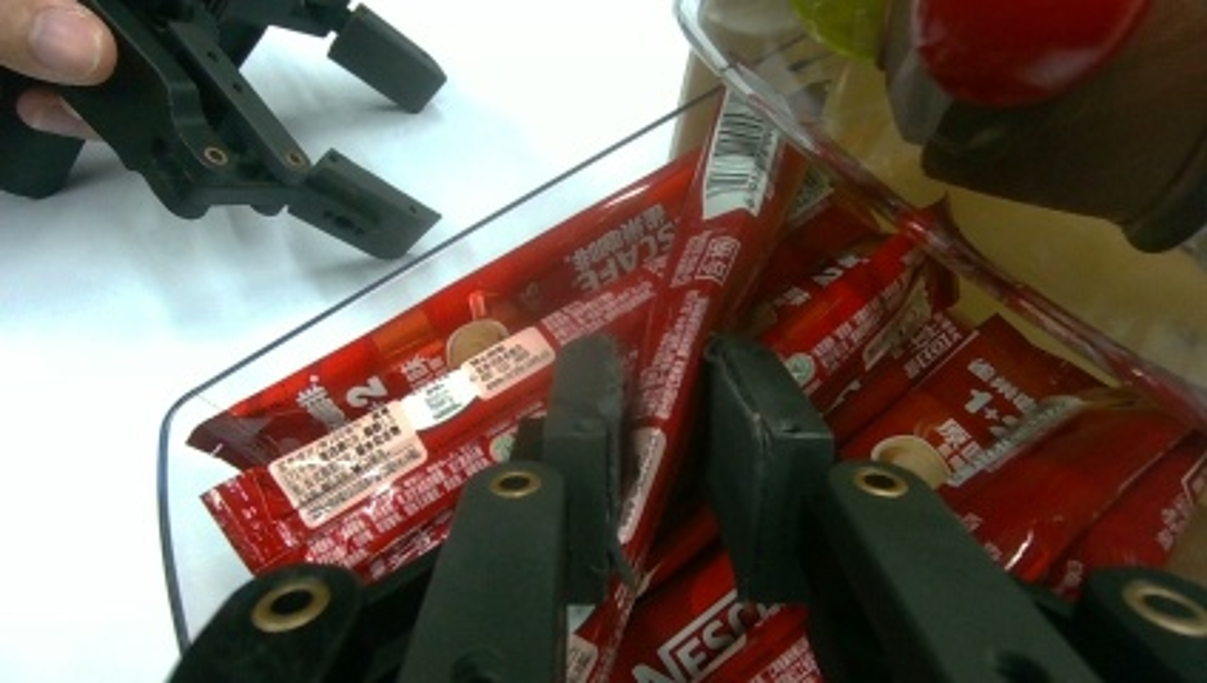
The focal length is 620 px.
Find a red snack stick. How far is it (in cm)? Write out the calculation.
Pixel: (613, 234)
Edge pixels: (440, 292), (473, 352)
Apparent size = √((473 - 440)² + (352 - 292)²) = 68 px
Physical size ≈ 1.3 cm
Depth = focal length × physical size / apparent size = 620 × 1.3 / 68 = 11.9 cm
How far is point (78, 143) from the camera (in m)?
0.203
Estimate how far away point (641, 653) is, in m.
0.101
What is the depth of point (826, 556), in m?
0.066
